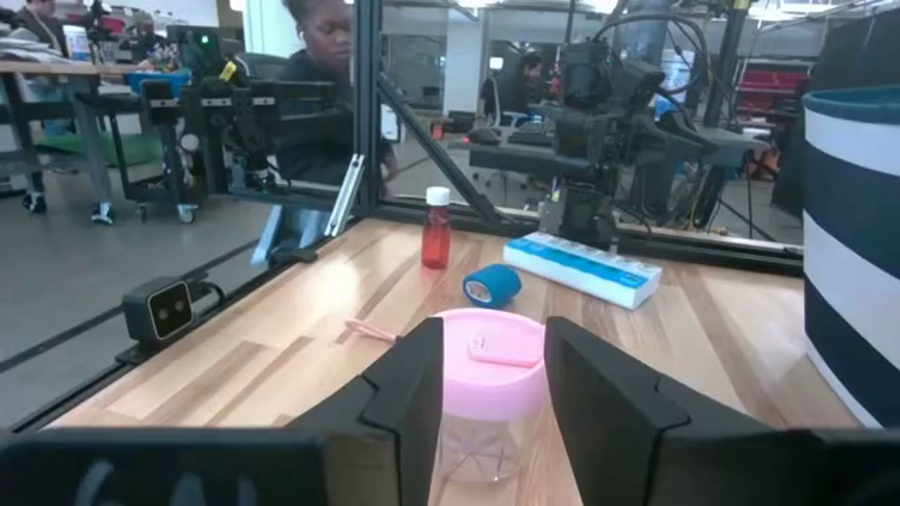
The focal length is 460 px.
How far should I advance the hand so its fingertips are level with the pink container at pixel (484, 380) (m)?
The approach-axis offset between the TCP and the pink container at pixel (484, 380) is 0.114 metres.
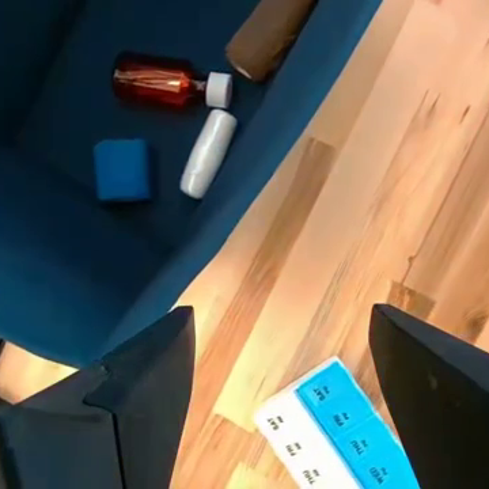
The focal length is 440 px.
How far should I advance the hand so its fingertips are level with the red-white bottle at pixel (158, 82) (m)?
The approach-axis offset between the TCP and the red-white bottle at pixel (158, 82) is 0.325 metres.
